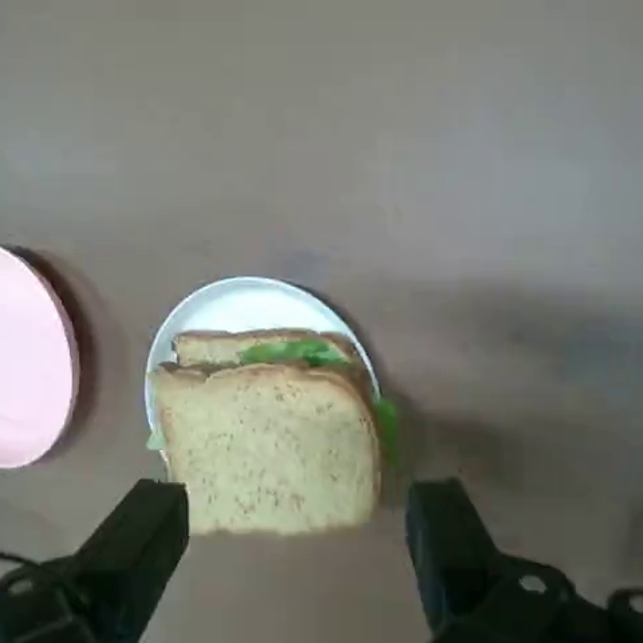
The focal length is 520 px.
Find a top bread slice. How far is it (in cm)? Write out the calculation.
Position in the image: (273, 452)
Edges: (264, 364), (266, 532)
Size in the image = √((266 - 264)² + (532 - 364)²) = 168 px
Real size ≈ 10.6 cm
Depth = focal length · real size / size in the image = 520 · 10.6 / 168 = 32.8 cm
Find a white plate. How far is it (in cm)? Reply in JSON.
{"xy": [236, 304], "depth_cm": 36.9}
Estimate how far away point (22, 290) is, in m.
0.439
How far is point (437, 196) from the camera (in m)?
0.320
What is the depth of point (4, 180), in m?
0.440
